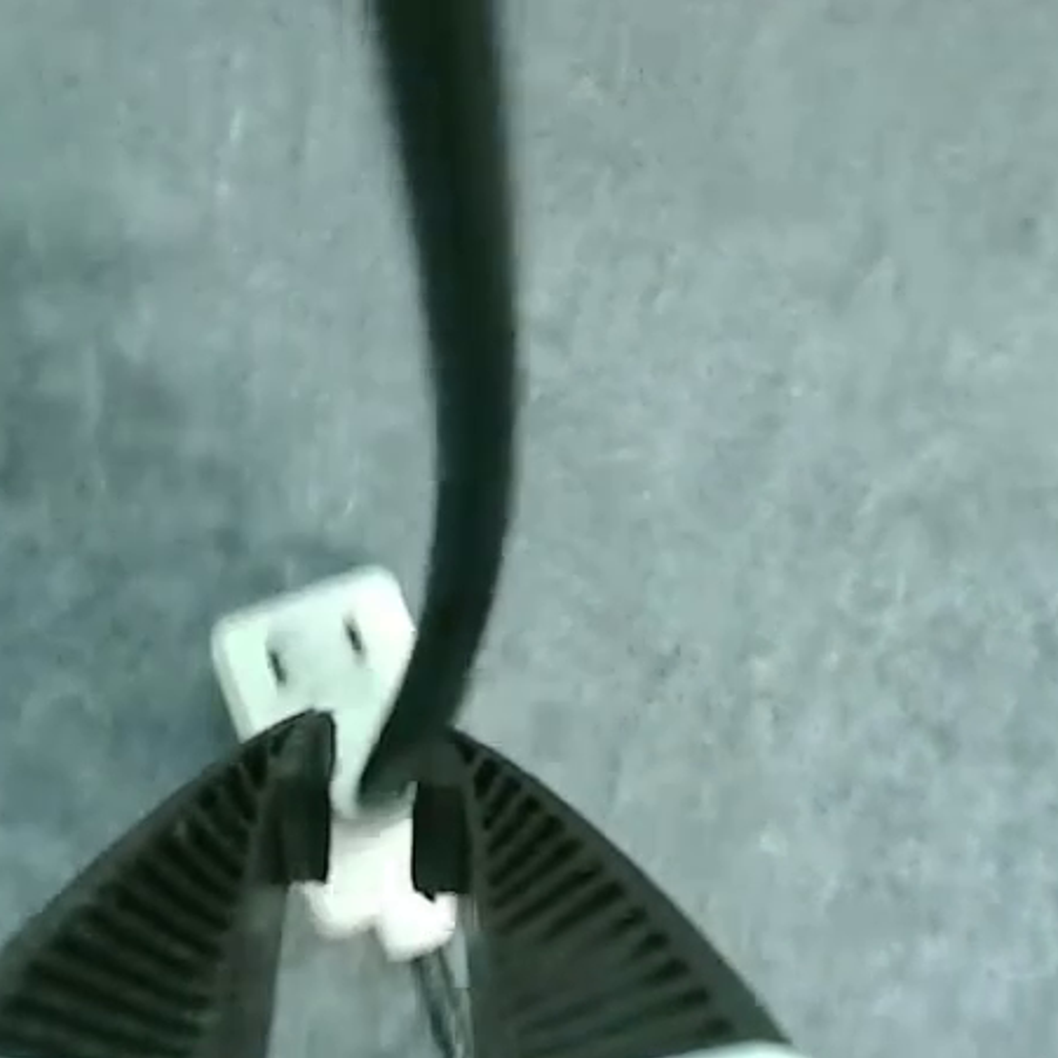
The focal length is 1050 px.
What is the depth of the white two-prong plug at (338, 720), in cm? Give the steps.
Actual span ≈ 5.5 cm
Edges: (295, 591), (416, 956)
Span in pixels = √((416 − 295)² + (956 − 591)²) = 385 px
Distance from the camera = focal length × actual span ÷ span in pixels = 1050 × 5.5 ÷ 385 = 15.0 cm
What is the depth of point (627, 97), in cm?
17.4
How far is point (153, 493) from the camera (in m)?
0.159
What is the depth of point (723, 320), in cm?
16.9
